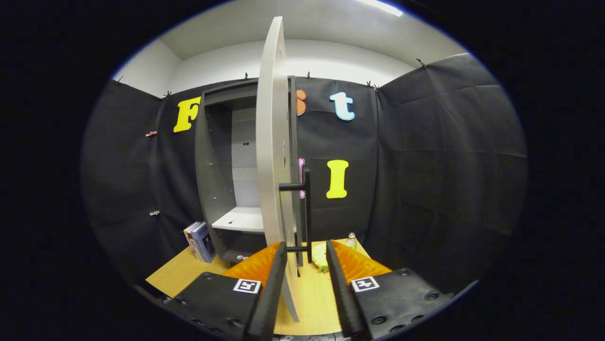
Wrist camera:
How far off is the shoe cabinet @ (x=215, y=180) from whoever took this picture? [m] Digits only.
0.229
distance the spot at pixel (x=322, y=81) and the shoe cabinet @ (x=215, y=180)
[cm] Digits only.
42.2
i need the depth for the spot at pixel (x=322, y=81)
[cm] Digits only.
38.5
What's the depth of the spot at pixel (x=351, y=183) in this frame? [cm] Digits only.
44.2
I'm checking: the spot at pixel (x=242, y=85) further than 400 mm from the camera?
No
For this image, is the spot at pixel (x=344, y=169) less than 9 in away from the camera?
No
